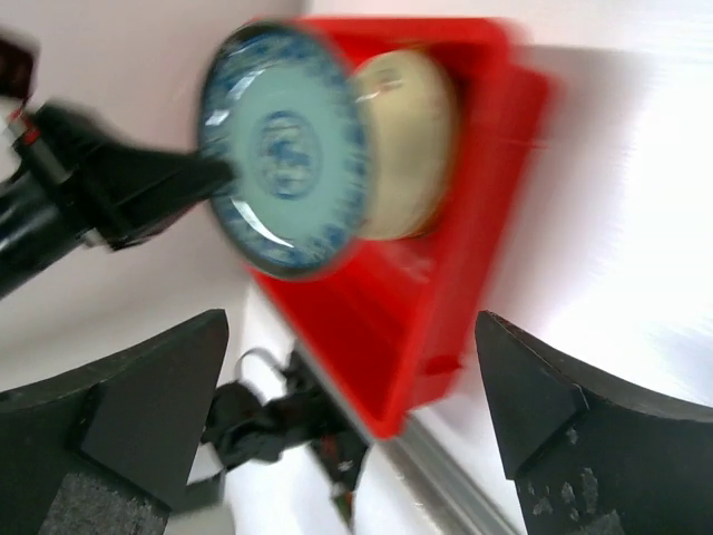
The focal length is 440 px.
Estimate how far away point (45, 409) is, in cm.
6.7
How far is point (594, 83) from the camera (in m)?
0.262
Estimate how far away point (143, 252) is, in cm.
65.8
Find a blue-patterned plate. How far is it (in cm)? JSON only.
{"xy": [281, 114], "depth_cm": 27.2}
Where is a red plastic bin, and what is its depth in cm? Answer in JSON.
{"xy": [384, 322], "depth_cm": 44.0}
